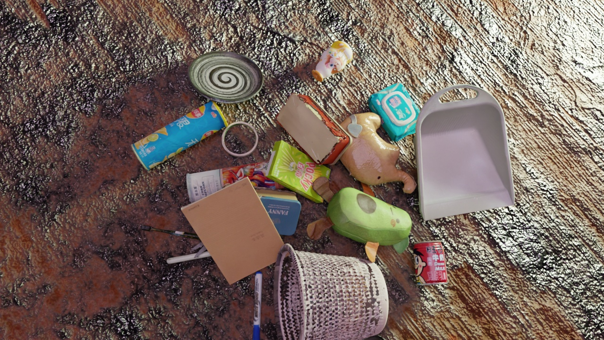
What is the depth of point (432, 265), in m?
0.925
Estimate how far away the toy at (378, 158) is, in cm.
100.1
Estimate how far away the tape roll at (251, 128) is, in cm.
102.8
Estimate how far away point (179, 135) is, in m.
0.958
